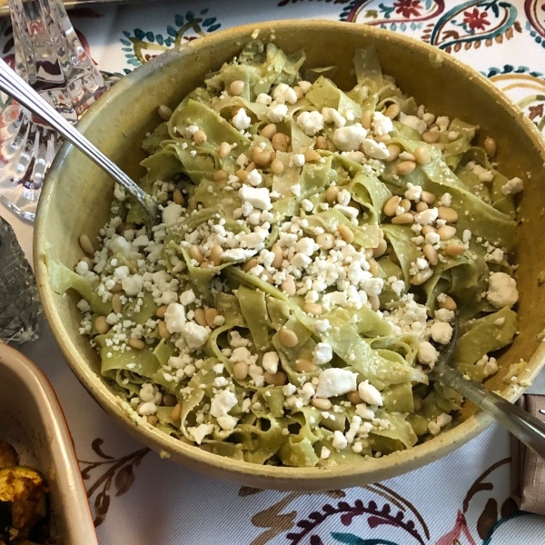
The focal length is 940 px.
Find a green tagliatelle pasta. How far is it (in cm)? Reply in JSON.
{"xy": [303, 266], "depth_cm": 53.7}
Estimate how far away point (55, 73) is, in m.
0.635
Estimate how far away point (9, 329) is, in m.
0.578
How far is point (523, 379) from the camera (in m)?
0.490
